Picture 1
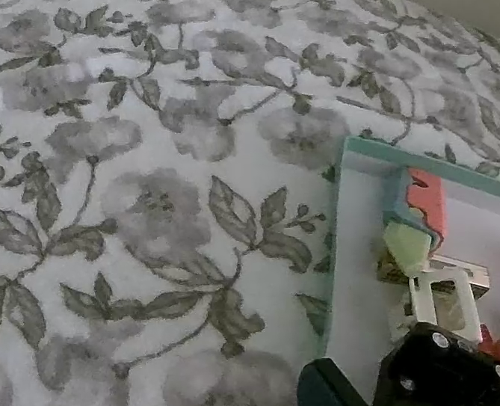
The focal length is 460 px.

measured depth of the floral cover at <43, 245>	26.0 cm
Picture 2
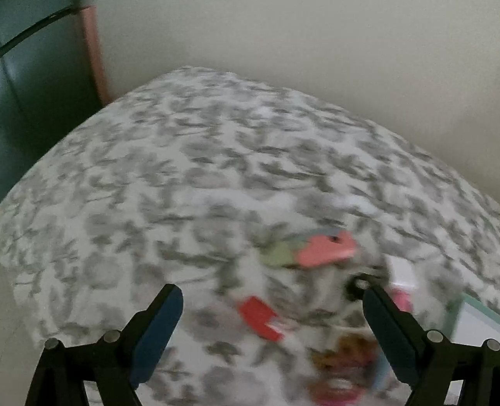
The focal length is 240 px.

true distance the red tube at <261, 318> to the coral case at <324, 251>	9.8 cm
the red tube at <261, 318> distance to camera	20.3 cm
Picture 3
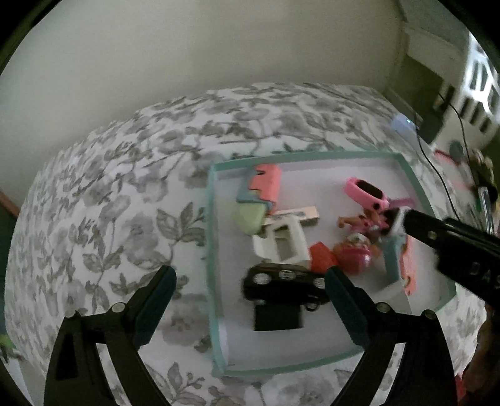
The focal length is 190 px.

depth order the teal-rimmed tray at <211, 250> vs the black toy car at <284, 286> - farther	The teal-rimmed tray
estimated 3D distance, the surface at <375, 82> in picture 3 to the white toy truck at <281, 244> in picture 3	64.3 cm
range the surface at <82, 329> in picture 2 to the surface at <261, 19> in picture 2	69.3 cm
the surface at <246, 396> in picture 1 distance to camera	23.2 cm
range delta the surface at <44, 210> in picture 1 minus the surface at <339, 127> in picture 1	-7.8 cm
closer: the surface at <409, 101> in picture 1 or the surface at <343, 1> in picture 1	The surface at <409, 101> in picture 1
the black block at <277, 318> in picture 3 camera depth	14.2 cm
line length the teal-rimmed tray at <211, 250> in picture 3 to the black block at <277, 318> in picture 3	9.2 cm
